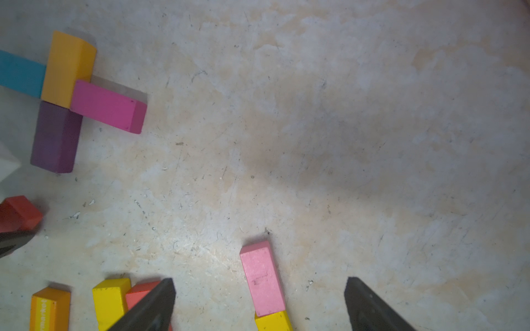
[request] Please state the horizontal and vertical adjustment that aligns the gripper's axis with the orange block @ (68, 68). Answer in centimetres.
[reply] left: 17.1 and up: 9.2
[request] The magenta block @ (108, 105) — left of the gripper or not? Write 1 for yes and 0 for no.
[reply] 1
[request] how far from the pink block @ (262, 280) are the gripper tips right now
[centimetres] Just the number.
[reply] 8.7
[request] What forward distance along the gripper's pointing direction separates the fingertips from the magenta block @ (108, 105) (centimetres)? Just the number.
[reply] 10.9
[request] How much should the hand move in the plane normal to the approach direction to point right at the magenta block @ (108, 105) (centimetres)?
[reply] left: 13.8 and up: 6.4
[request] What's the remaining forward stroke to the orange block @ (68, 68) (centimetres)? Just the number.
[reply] 12.0
